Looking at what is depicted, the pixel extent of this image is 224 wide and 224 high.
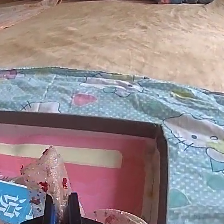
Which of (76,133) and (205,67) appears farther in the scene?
(205,67)

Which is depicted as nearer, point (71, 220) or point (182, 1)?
point (71, 220)

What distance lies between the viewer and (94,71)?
0.420 m

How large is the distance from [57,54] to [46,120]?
10.43 inches

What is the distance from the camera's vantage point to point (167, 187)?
19.0 cm

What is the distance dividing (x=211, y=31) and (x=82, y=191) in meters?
0.623

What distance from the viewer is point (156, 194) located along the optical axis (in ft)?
0.693

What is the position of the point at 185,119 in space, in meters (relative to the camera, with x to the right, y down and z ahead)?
(0.095, 0.008, 0.315)

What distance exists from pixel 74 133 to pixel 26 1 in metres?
1.270

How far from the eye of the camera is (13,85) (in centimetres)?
40.9

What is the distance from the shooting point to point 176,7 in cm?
92.6

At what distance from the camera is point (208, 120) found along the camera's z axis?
31.9 cm

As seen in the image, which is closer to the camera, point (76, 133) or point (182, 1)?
point (76, 133)

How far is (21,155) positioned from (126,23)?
55.7cm

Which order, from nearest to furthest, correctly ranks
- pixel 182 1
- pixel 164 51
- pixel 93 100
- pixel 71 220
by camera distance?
pixel 71 220 < pixel 93 100 < pixel 164 51 < pixel 182 1

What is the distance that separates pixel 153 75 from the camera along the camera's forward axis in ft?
1.406

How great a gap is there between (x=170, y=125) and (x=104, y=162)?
0.336ft

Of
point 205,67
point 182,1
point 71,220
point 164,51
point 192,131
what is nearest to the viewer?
point 71,220

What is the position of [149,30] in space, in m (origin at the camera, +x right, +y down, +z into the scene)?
(0.103, -0.210, 0.626)

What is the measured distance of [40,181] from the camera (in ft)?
0.383

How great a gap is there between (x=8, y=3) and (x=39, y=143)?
1.358 m

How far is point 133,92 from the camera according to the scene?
1.188 ft

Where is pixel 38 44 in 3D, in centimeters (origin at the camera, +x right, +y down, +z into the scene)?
(-17.1, -16.7, 57.8)
